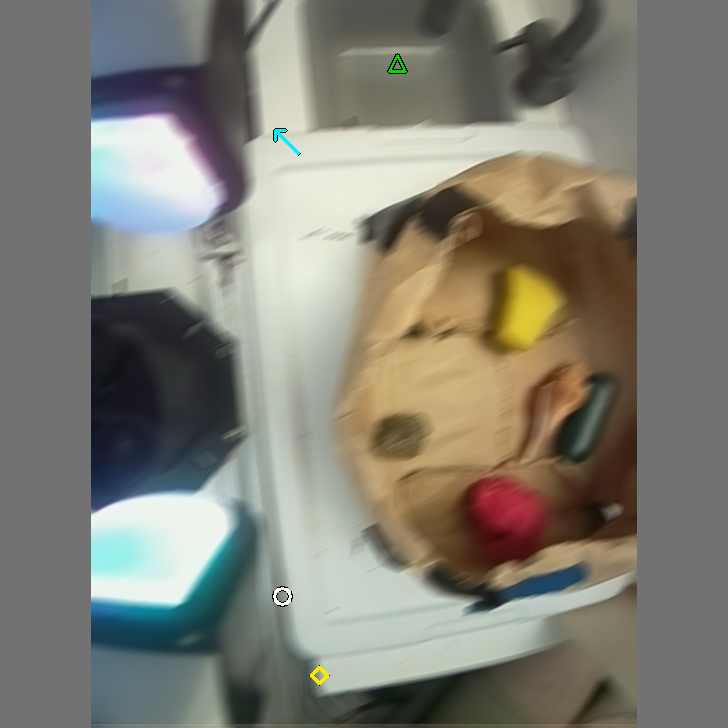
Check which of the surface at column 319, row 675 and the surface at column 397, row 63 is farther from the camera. the surface at column 397, row 63
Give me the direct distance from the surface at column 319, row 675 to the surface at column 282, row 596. 75 mm
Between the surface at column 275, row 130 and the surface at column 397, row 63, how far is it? 182 mm
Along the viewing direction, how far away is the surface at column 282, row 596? 283 mm
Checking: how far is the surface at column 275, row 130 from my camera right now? 301 mm
